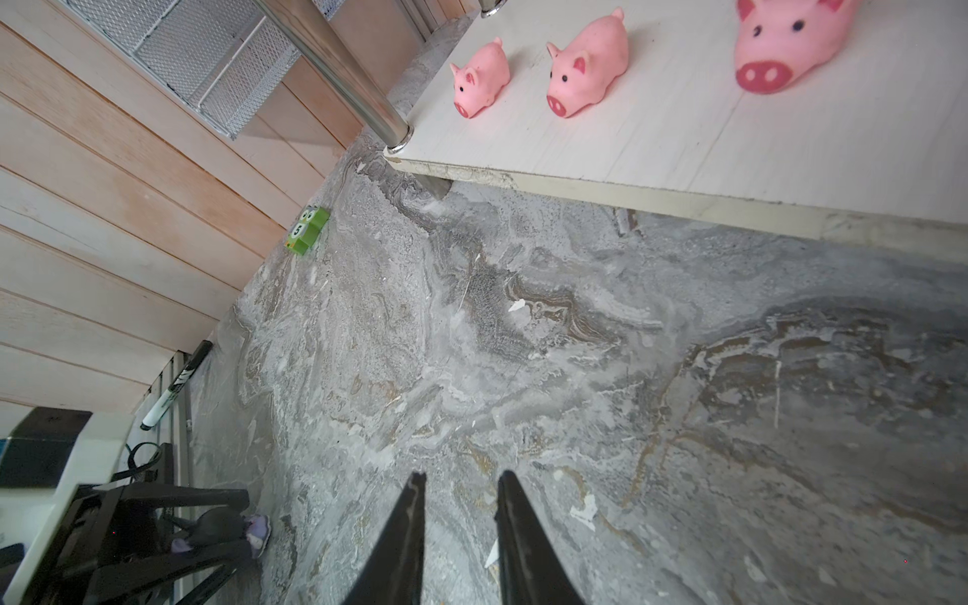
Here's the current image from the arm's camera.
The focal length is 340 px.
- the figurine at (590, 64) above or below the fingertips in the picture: Above.
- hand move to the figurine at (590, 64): Right by 62 mm, up by 110 mm and forward by 140 mm.
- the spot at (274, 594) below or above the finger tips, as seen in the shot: Below.
